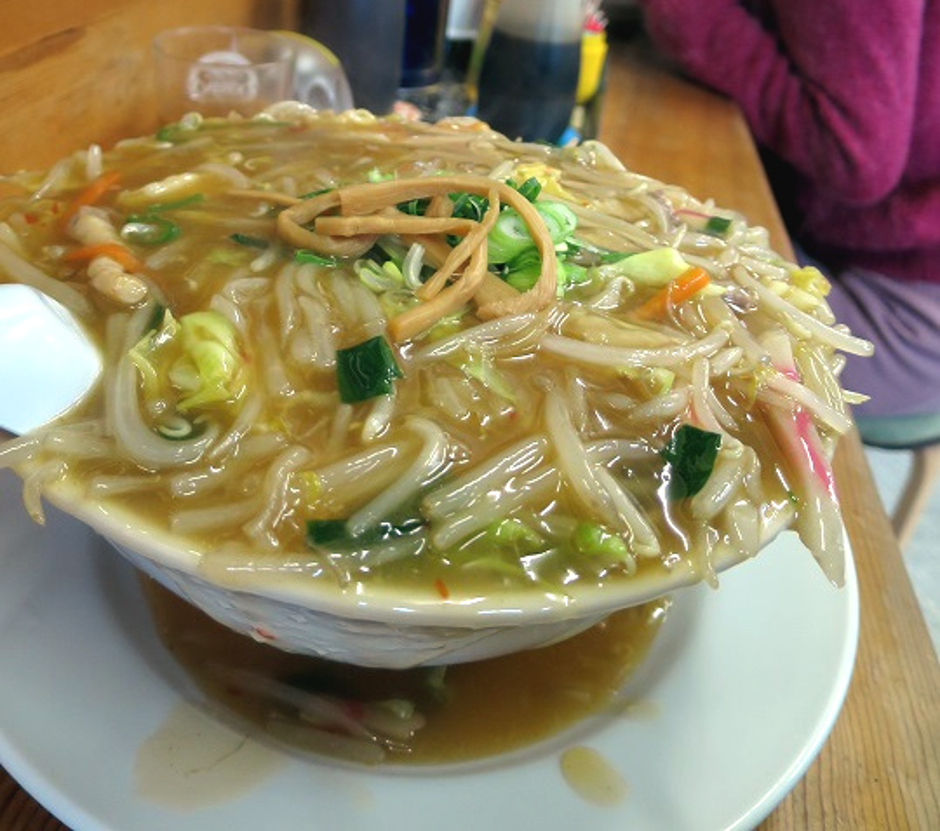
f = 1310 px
1. Give the true size of the white ceramic bowl at column 376, row 608 along its longest axis.
A) 10.2 centimeters B) 68.9 centimeters C) 36.4 centimeters D) 19.3 centimeters
D
